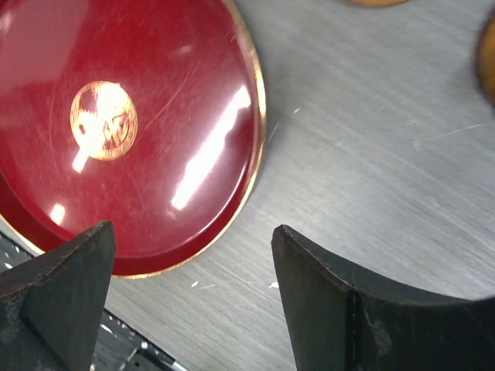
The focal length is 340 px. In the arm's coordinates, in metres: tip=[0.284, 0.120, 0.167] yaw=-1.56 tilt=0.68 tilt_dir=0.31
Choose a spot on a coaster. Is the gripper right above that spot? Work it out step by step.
Coaster: at (494, 46)
Going straight down, the gripper lands at: (235, 171)
Gap right in the image ≈ 0.174 m
Gap up in the image ≈ 0.094 m
Image right, in the arm's axes = (cos(yaw), sin(yaw)) = (cos(-1.56), sin(-1.56)) = (0.011, -1.000)
Image up, in the arm's axes = (-sin(yaw), cos(yaw)) = (1.000, 0.011)
Move = gap right × image right + gap up × image up = 0.174 × (0.011, -1.000) + 0.094 × (1.000, 0.011) = (0.096, -0.173) m
Goal = tip + move = (0.284, 0.120) + (0.096, -0.173) = (0.380, -0.053) m
Distance to move = √(0.096² + (-0.173)²) = 0.198 m
Lined up (within 0.02 m)? 0.198 ≥ 0.02, so no
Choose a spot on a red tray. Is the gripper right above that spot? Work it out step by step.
Red tray: at (107, 193)
Going straight down, the gripper lands at: (235, 171)
Gap right in the image ≈ -0.127 m
Gap up in the image ≈ -0.028 m
Image right, in the arm's axes = (cos(yaw), sin(yaw)) = (cos(-1.56), sin(-1.56)) = (0.011, -1.000)
Image up, in the arm's axes = (-sin(yaw), cos(yaw)) = (1.000, 0.011)
Move = gap right × image right + gap up × image up = -0.127 × (0.011, -1.000) + (-0.028) × (1.000, 0.011) = (-0.029, 0.127) m
Goal = tip + move = (0.284, 0.120) + (-0.029, 0.127) = (0.255, 0.247) m
Distance to move = √((-0.029)² + 0.127²) = 0.130 m
Lined up (within 0.02 m)? 0.130 ≥ 0.02, so no
